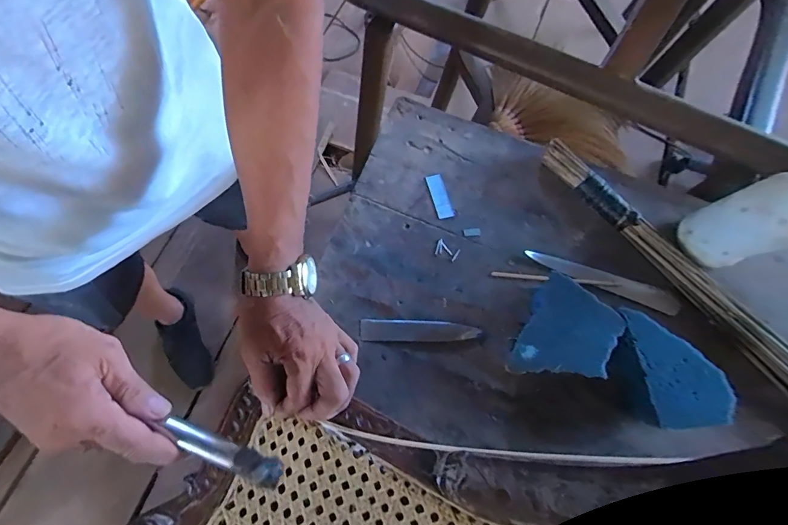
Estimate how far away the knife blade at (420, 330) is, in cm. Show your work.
Edge pixels: (359, 330), (481, 332)
Actual span ≈ 13.9 cm
Span in pixels = sqrt((481 - 359)^2 + (332 - 330)^2) = 122 px
Focal length ≈ 410 px
Distance = focal length * actual span / span in pixels = 410 * 13.9 / 122 = 46.7 cm
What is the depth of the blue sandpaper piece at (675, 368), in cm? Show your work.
Edge pixels: (616, 349), (731, 423)
Actual span ≈ 13.6 cm
Span in pixels = sqrt((731 - 616)^2 + (423 - 349)^2) = 137 px
Distance = focal length * actual span / span in pixels = 410 * 13.6 / 137 = 40.7 cm
